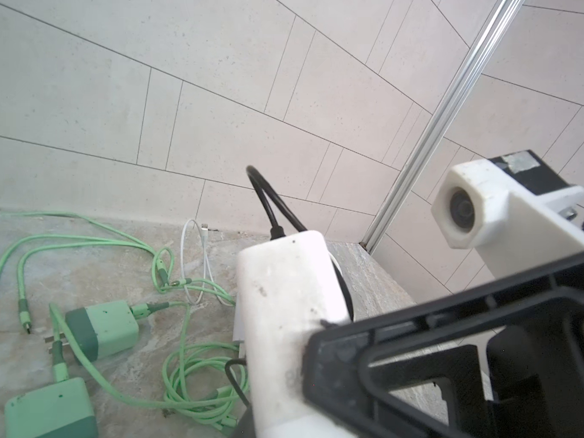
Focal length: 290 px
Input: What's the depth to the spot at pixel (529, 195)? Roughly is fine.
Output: Approx. 11 centimeters
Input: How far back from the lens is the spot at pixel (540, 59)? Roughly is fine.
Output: Approx. 54 centimeters
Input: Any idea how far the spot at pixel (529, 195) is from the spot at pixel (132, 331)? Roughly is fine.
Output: Approx. 30 centimeters
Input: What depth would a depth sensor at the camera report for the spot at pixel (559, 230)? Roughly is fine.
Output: Approx. 10 centimeters
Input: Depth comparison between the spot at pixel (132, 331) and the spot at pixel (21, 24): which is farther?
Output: The spot at pixel (21, 24)
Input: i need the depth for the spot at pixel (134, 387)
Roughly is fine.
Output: Approx. 25 centimeters
